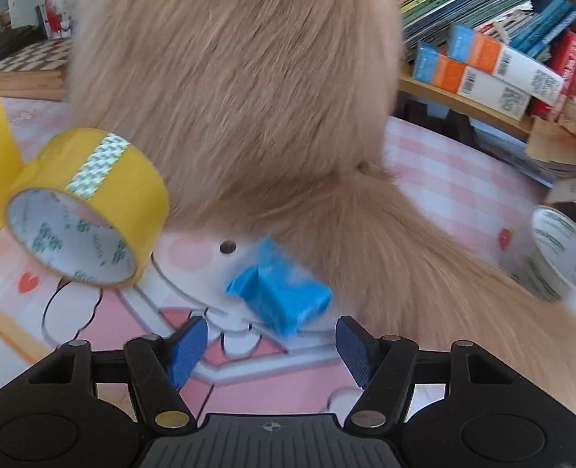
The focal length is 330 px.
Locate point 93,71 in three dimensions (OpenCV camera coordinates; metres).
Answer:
(-0.112, -0.096, 0.153)

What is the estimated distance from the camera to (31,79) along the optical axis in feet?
0.985

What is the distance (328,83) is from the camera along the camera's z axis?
157 millimetres

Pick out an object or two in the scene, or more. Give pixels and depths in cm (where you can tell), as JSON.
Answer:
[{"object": "small blue packet", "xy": [279, 292], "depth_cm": 15.2}, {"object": "cat", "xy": [228, 80], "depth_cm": 14.6}, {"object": "white tape roll", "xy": [568, 254]}, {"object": "yellow tape roll", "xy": [89, 205], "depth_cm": 11.7}]

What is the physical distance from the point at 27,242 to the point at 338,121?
0.190 metres

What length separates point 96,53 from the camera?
14.8 centimetres

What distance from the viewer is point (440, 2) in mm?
293

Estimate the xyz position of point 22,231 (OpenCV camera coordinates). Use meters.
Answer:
(-0.148, -0.003, 0.143)

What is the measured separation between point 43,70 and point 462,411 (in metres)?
0.476

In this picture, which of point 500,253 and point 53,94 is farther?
point 53,94

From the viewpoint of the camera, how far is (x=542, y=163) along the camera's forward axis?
0.258 m

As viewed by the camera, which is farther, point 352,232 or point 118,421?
point 352,232

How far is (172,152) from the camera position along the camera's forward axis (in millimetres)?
167

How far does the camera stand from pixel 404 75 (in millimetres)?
340

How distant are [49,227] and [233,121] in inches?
5.02

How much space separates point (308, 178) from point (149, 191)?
0.299 ft

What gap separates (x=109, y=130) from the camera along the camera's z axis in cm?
16.2

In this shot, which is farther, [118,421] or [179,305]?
[179,305]
